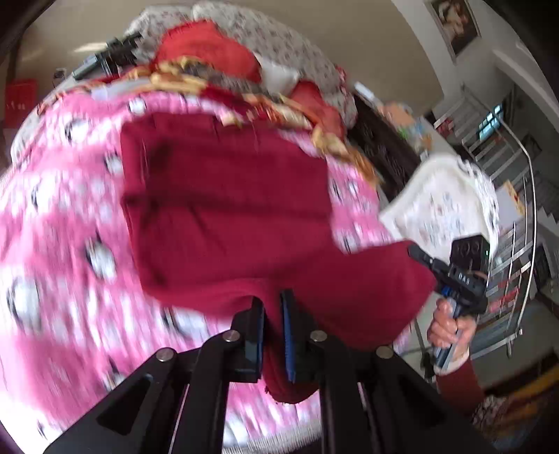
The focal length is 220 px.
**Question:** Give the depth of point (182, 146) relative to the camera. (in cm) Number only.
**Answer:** 28.7

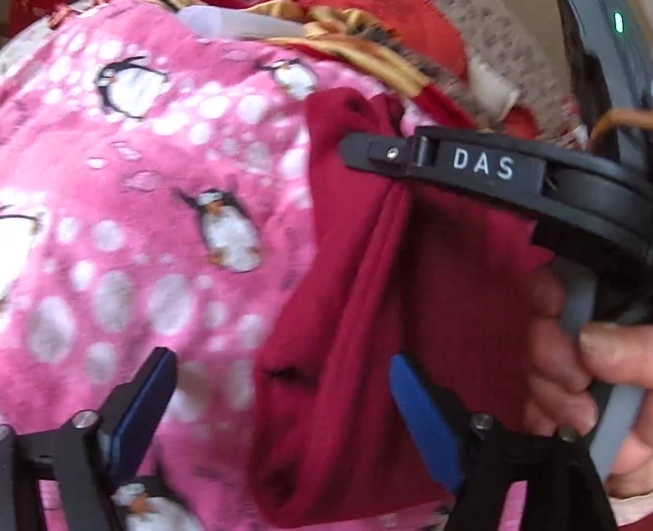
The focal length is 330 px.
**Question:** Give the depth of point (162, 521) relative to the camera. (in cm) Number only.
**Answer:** 8.6

